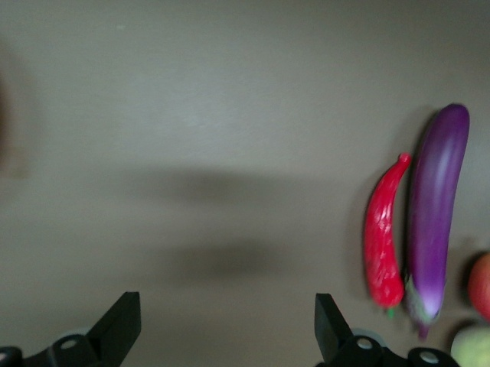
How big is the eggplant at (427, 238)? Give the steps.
Physical size: about 22.7 cm
Opposite edges: (415, 321), (448, 105)
Size in pixels = sqrt((448 - 415)^2 + (321 - 105)^2) = 219 px
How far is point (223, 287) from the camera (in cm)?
30.7
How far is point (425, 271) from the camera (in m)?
0.301
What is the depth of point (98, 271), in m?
0.292
